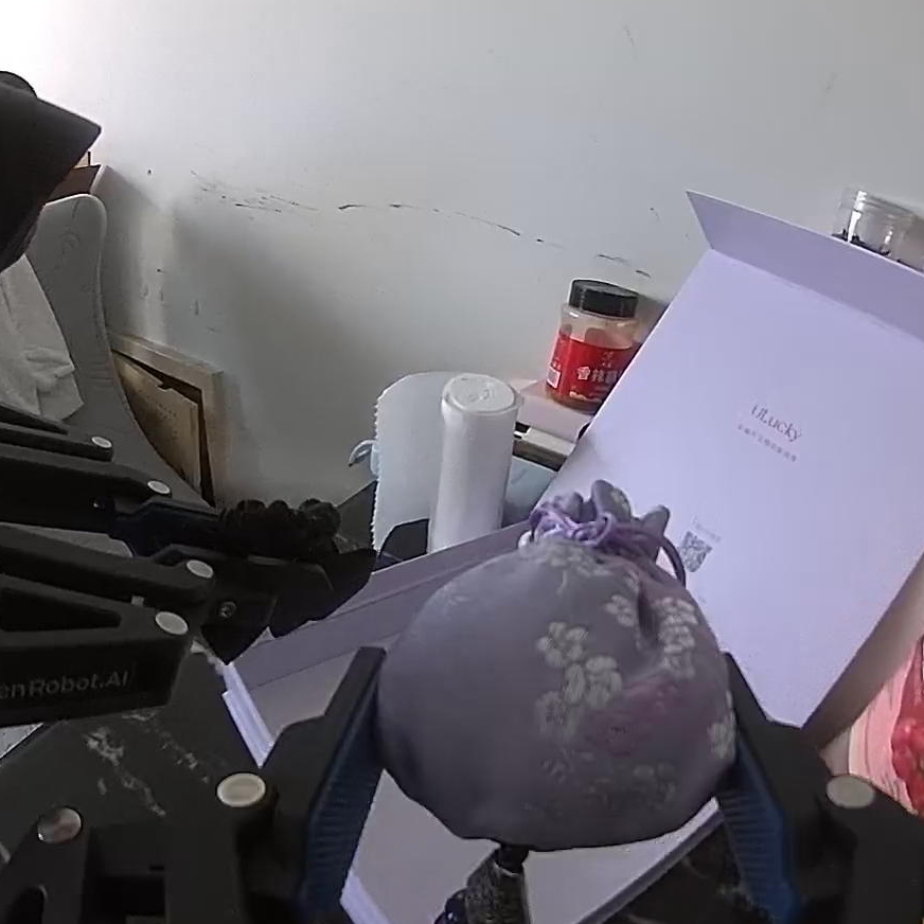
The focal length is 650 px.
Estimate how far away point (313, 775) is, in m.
0.080
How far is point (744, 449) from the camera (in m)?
0.374
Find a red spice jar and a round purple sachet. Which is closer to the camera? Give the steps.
Red spice jar: at (596, 343), depth ~ 55.2 cm
Round purple sachet: at (554, 693), depth ~ 8.9 cm
Compare the depths: 8.9 < 55.2
Closer to the camera: round purple sachet
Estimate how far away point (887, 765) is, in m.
0.234
